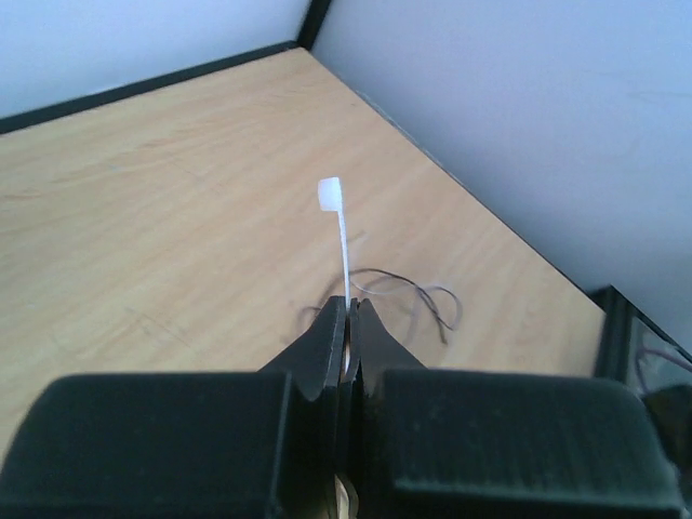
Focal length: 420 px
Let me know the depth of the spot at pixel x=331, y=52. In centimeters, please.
Its depth is about 79.7 centimeters.
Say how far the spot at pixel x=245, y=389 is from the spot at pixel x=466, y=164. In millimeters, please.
796 millimeters or so.
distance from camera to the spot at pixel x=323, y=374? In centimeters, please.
Estimated at 7.9 centimeters.
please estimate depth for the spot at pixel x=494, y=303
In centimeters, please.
The camera is 60.4 centimeters from the spot at pixel x=494, y=303.
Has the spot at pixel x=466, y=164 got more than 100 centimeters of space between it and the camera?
No
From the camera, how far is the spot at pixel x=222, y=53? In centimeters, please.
Depth: 66.1 centimeters.
